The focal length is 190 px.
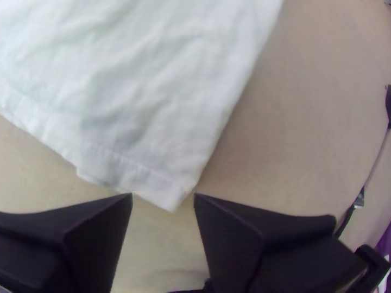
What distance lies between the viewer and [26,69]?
9.2cm

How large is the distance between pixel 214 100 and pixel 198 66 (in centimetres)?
2.4

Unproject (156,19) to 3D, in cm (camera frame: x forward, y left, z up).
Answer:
(10.2, 2.2, 8.5)

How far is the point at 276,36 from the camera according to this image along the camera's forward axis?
119 mm

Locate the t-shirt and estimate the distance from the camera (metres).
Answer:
(132, 108), 0.114 metres

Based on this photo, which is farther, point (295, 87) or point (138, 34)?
point (295, 87)

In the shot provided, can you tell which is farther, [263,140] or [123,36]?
[263,140]

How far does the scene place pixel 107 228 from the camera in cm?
6.8

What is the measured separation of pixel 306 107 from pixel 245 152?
0.224 feet

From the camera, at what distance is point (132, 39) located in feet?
0.338

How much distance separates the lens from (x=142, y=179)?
0.123m

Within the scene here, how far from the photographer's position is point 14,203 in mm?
115

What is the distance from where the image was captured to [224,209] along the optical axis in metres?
0.071

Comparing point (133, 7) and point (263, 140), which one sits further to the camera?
point (263, 140)

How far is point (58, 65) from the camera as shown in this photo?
0.098 m

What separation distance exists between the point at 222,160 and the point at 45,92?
0.460 ft

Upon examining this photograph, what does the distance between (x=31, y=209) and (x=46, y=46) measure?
149 millimetres

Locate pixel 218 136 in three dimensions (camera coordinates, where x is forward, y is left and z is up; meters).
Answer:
(0.128, -0.016, 0.007)
